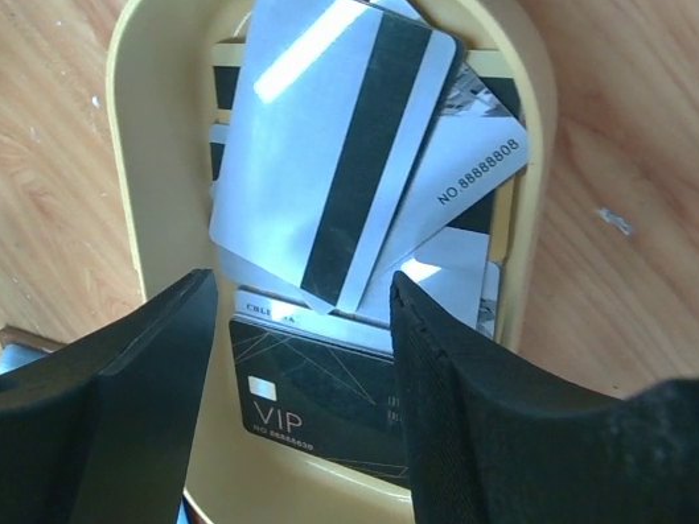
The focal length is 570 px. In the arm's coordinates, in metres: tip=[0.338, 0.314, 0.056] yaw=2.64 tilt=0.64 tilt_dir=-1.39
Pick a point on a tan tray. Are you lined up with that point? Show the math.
Tan tray: at (260, 483)
Where the gripper would land if lowered straight down: (321, 257)
Error right in the picture: about -0.025 m
Error up in the picture: about -0.100 m
Picture right, in the arm's axes = (cos(yaw), sin(yaw)) = (cos(2.64), sin(2.64)) = (-0.877, 0.481)
Picture up, in the arm's axes = (-sin(yaw), cos(yaw)) = (-0.481, -0.877)
Move = error right * picture right + error up * picture up = -0.025 * (-0.877, 0.481) + (-0.100) * (-0.481, -0.877) = (0.070, 0.076) m
New position = tip + move = (0.338, 0.314) + (0.070, 0.076) = (0.408, 0.390) m
Distance to move = sqrt(0.070^2 + 0.076^2) = 0.103 m
Lined up (within 0.02 m)? 0.103 >= 0.02, so no
